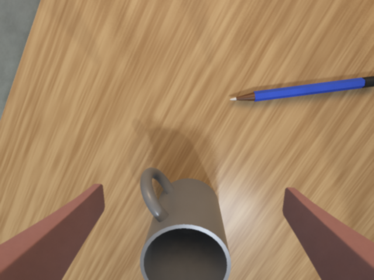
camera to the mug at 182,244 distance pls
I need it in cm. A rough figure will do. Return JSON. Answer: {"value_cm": 24}
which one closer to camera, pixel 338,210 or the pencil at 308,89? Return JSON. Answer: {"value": "pencil at 308,89"}
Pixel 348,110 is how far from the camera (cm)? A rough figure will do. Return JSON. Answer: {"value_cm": 23}
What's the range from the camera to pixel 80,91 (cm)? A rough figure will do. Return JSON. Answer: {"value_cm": 23}
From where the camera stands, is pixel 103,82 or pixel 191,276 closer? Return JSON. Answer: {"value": "pixel 191,276"}
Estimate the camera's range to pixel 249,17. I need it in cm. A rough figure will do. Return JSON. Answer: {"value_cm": 21}
